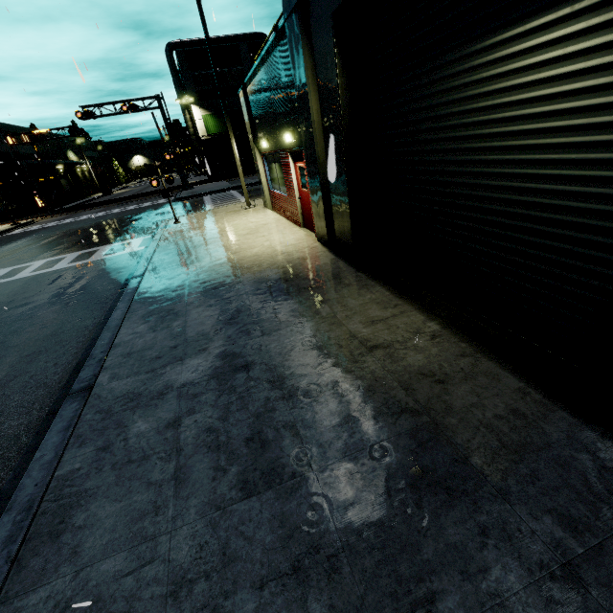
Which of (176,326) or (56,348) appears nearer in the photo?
(176,326)

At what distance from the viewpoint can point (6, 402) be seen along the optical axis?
16.0 ft

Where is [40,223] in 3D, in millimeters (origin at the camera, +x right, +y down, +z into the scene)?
(-26368, -8219, 30406)

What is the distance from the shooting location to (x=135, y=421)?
3666 mm

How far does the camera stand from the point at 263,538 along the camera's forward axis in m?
2.34

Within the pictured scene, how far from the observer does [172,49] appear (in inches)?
1516

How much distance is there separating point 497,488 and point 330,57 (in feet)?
22.6

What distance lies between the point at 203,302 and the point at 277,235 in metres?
4.64

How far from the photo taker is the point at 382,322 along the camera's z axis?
467cm

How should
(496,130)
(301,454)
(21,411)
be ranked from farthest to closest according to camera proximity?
(21,411) > (496,130) > (301,454)

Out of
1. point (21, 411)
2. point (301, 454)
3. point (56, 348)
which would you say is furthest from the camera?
point (56, 348)

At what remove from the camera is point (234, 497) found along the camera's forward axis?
2.66 meters

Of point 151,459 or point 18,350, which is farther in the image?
point 18,350

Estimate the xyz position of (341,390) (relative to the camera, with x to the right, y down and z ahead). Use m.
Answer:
(0.41, 0.98, 3.57)

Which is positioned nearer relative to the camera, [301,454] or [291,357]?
[301,454]

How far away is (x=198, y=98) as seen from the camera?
40594mm

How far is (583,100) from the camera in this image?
2.58 metres

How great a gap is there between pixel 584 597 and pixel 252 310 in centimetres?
499

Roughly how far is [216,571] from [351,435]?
4.91 ft

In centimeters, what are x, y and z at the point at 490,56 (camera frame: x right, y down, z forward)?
(193, -262, 321)

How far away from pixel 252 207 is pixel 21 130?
5008cm

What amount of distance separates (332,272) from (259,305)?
183cm

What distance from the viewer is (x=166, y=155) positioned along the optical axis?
32.1 meters
